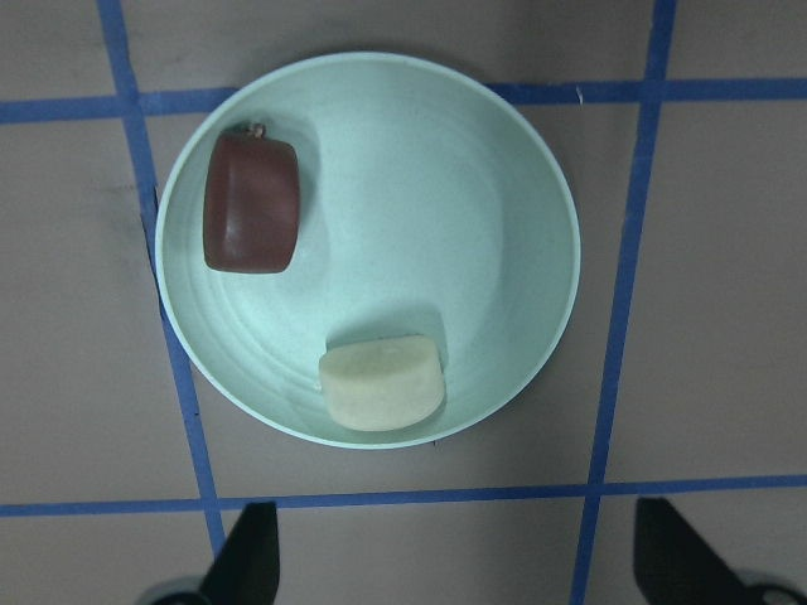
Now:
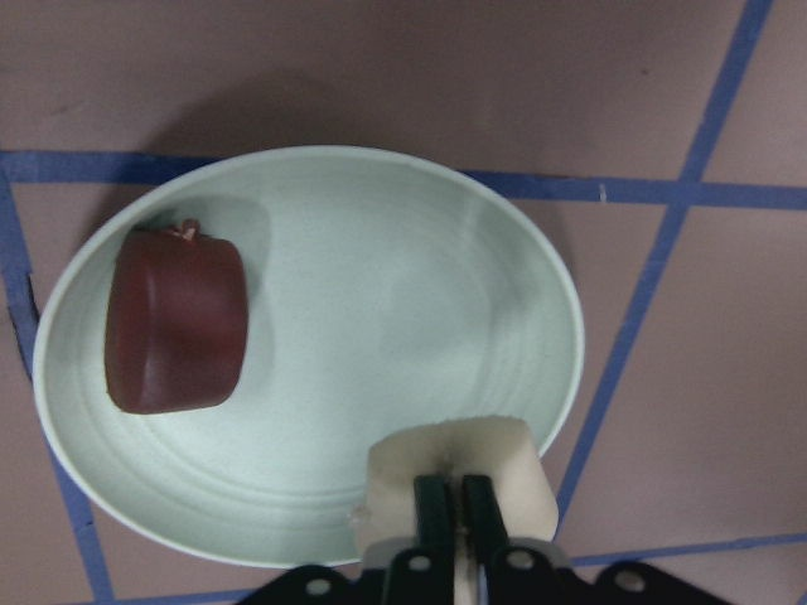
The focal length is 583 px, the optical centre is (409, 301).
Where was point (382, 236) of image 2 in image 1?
[404, 142]
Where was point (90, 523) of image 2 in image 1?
[196, 414]
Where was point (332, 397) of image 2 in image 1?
[378, 291]
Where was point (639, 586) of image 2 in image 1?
on the gripper
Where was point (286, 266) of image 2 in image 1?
[333, 171]
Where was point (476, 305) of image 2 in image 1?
[487, 201]
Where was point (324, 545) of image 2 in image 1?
[381, 431]
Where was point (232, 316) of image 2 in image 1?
[288, 186]
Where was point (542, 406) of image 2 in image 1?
[555, 289]
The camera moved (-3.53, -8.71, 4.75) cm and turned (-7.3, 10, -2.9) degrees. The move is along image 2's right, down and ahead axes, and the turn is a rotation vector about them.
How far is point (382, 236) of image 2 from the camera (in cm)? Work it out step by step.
Match in image 1: (404, 142)
Lens distortion: small
Corrected for the turn = (404, 142) rotated by (7.3, -10, 2.9) degrees = (309, 53)
Shift in y = 53 − 236 = -183 px
Pixels from centre = 53 − 301 = -248 px
Depth = (focal length × move down − pixels from centre × move ahead) / shift = (583 × (-8.71) − (-248) × 4.75) / (-183) = (-5077.93 − (-1178)) / (-183) = -3899.93 / (-183) = 21.3 cm
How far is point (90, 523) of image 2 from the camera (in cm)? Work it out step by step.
Match in image 1: (196, 414)
Lens distortion: small
Corrected for the turn = (196, 414) rotated by (7.3, -10, 2.9) degrees = (72, 330)
Shift in y = 330 − 523 = -193 px
Pixels from centre = 330 − 301 = 29 px
Depth = (focal length × move down − pixels from centre × move ahead) / shift = (583 × (-8.71) − 29 × 4.75) / (-193) = (-5077.93 − 137.75) / (-193) = -5215.68 / (-193) = 27.0 cm
